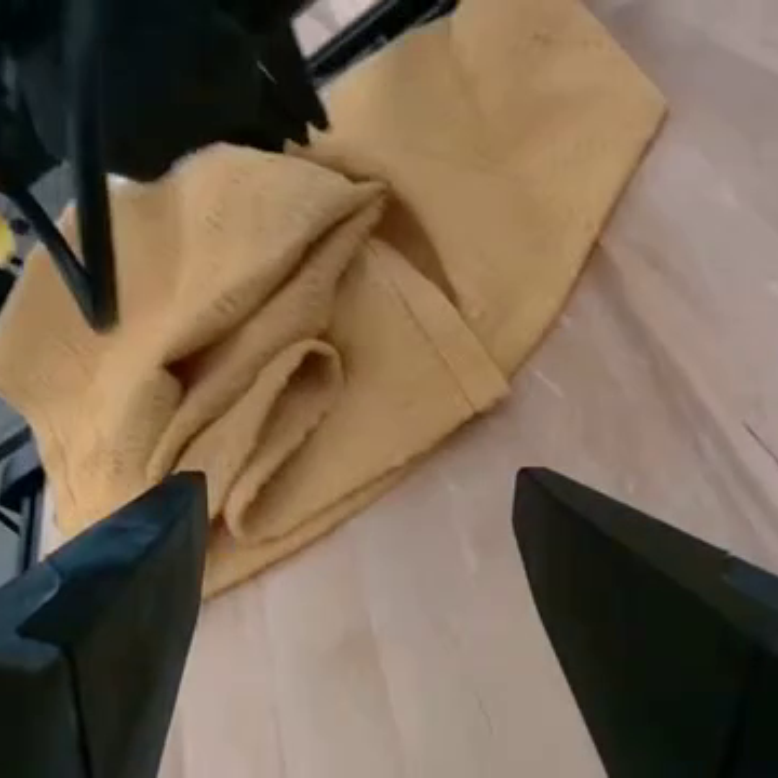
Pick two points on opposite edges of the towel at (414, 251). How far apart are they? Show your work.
Actual span ≈ 34.3 cm
Edges: (41, 457), (662, 115)
Span in the image = √((662 - 41)² + (457 - 115)²) = 709 px
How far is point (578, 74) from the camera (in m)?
0.309
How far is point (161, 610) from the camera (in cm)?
8.0
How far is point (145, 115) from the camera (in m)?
0.180
